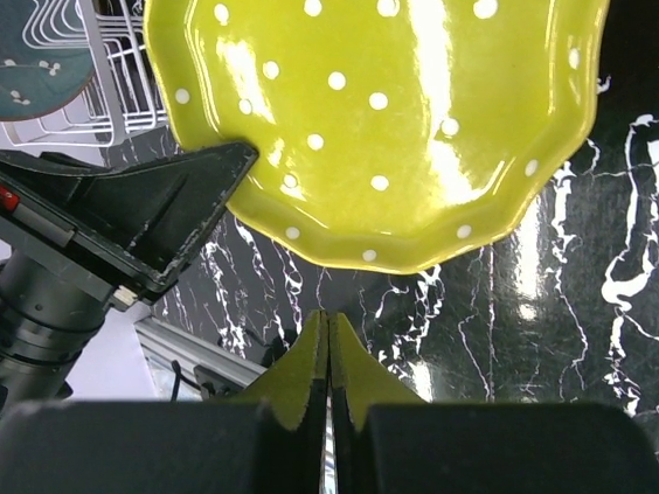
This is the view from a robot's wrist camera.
In the comparison between the spot at (21, 363) and the spot at (312, 35), the closer to the camera is the spot at (312, 35).
In the comparison between the spot at (553, 50) and the spot at (505, 285), the closer to the camera is the spot at (553, 50).
In this image, the depth of the spot at (636, 195) is roughly 0.231 metres.
The depth of the spot at (647, 105) is 0.216 metres.
